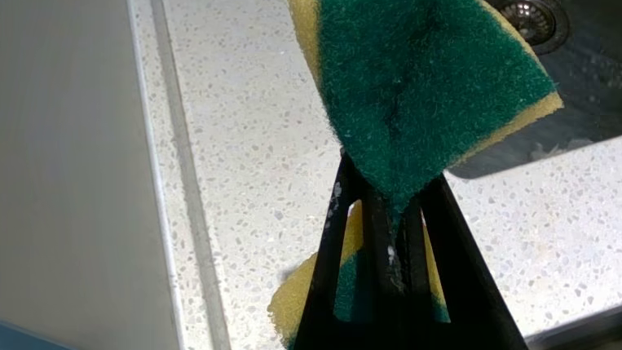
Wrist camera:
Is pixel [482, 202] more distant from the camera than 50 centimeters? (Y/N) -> N
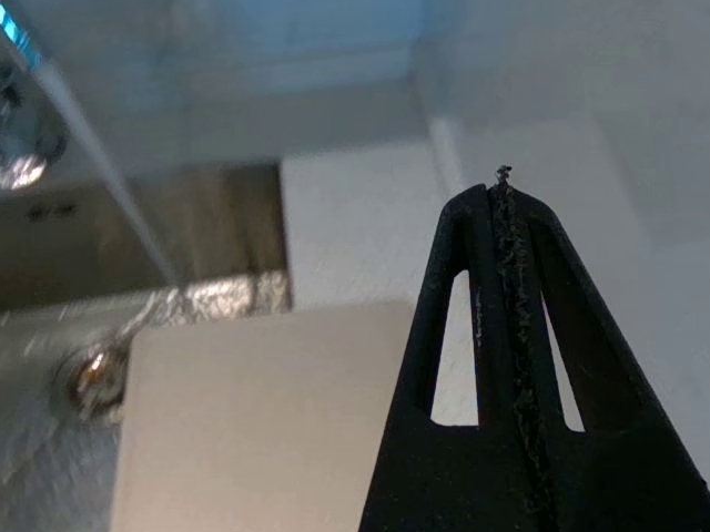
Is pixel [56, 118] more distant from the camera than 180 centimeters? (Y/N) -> N
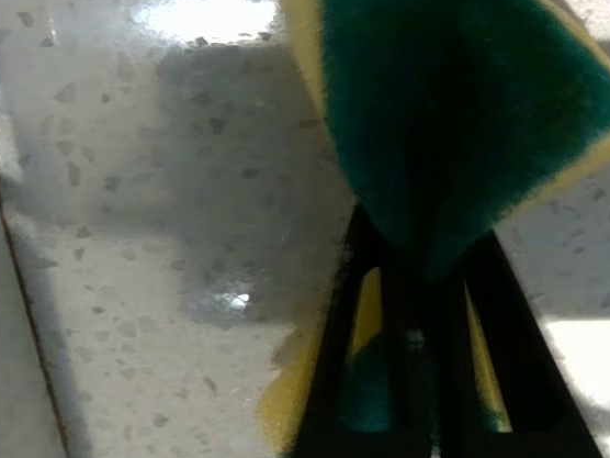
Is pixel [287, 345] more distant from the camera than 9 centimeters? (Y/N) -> Y
